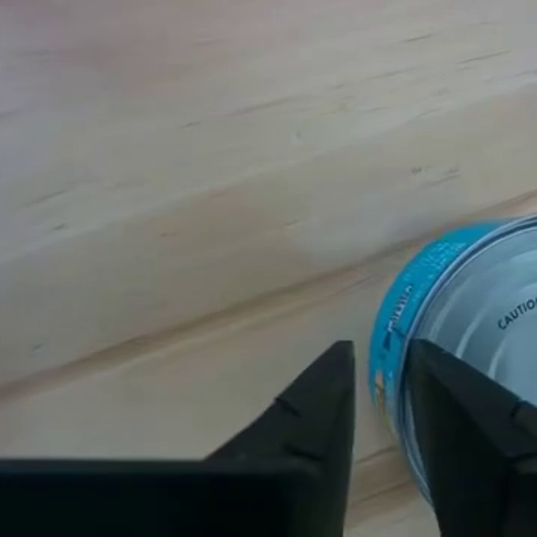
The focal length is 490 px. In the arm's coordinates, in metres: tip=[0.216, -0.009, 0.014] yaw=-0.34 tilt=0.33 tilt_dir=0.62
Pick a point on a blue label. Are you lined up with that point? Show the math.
Blue label: at (422, 290)
Where the gripper would land: (369, 344)
Gap right in the picture: about 0.010 m
Gap up in the picture: about 0.015 m
Picture right, in the arm's axes = (cos(yaw), sin(yaw)) = (cos(-0.34), sin(-0.34)) = (0.943, -0.333)
Picture up, in the arm's axes = (-sin(yaw), cos(yaw)) = (0.333, 0.943)
Move = gap right * picture right + gap up * picture up = 0.010 * (0.943, -0.333) + 0.015 * (0.333, 0.943) = (0.014, 0.011) m
New position = tip + move = (0.216, -0.009) + (0.014, 0.011) = (0.230, 0.002) m
Distance to move = sqrt(0.014^2 + 0.011^2) = 0.018 m
Lined up (within 0.02 m)? 0.018 < 0.02, so yes
